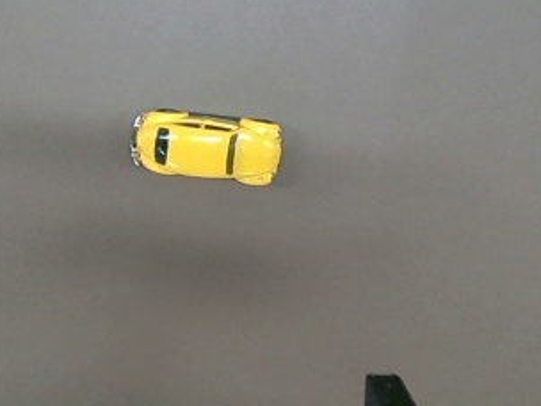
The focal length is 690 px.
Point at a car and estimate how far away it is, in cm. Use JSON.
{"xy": [205, 148], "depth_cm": 48.4}
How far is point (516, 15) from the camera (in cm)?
50.8
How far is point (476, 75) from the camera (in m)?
0.52
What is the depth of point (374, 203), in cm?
52.9
